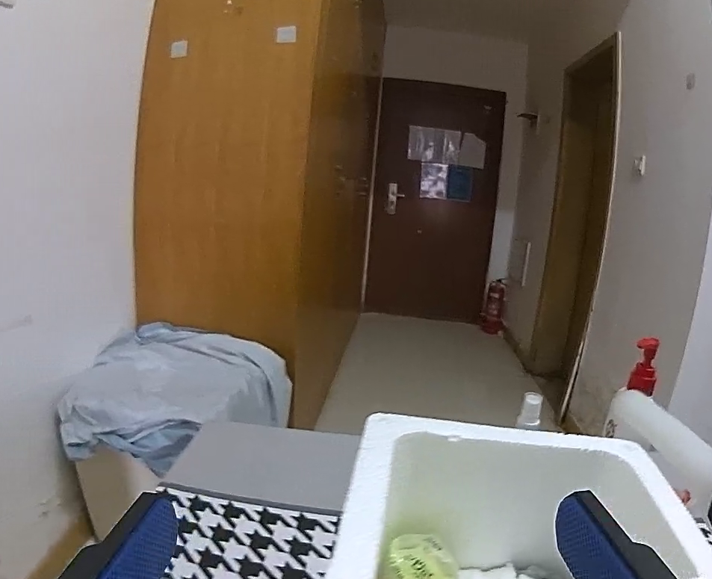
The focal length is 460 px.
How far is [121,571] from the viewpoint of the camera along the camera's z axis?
0.072m

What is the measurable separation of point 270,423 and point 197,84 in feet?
3.648

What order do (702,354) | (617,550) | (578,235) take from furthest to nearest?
(578,235), (702,354), (617,550)

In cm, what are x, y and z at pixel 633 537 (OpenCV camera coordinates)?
(15.3, 12.9, 19.0)

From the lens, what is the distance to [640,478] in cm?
20.9

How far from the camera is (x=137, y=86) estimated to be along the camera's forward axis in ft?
4.336

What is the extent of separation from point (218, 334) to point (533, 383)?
6.846ft

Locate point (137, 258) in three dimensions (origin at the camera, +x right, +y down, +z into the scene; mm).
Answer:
(-752, -126, 1470)

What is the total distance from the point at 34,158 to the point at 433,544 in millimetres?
1197

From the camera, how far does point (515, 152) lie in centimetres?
367.8

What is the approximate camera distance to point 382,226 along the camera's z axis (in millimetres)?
3922

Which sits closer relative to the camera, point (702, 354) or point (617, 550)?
point (617, 550)

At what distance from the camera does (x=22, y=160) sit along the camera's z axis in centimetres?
87.5

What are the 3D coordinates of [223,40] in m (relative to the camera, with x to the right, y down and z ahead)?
(-0.423, -0.820, 1.292)

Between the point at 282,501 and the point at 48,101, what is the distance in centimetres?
113.2

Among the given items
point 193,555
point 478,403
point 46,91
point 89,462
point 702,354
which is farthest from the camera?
point 478,403

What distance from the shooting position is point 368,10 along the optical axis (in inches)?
92.35

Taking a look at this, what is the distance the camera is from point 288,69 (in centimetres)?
129.8

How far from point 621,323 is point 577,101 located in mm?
1533

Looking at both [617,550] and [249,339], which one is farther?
[249,339]

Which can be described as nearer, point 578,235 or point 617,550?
point 617,550

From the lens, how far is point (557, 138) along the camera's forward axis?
2.712 metres

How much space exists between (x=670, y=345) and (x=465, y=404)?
4.199 ft
